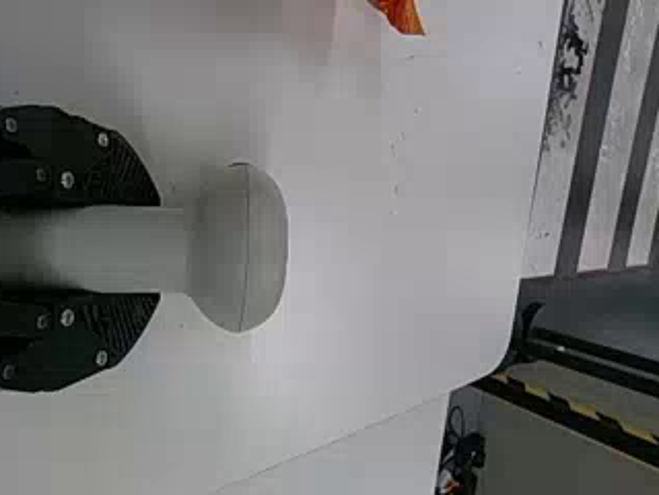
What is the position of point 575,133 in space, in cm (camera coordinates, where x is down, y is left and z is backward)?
(-59.2, -126.4, -239.1)

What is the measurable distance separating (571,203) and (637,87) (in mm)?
1014

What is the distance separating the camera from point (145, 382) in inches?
8.57

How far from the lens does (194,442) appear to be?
0.799ft

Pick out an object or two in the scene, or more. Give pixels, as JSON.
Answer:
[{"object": "scanner", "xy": [235, 248]}]

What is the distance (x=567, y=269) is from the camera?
104.24 inches

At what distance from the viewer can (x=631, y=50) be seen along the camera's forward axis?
2699mm

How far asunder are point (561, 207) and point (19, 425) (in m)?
2.632

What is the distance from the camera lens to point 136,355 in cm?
21.2

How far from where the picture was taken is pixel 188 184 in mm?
215

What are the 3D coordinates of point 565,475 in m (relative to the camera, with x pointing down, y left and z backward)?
(0.958, -0.985, -1.945)

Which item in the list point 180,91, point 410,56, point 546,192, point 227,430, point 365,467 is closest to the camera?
point 180,91

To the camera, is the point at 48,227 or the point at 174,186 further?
the point at 174,186

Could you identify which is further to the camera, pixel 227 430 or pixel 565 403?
pixel 565 403

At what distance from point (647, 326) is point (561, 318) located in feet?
7.045

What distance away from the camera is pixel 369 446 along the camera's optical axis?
0.416 m

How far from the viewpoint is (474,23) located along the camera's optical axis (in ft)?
1.150

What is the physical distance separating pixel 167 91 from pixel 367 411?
264 mm
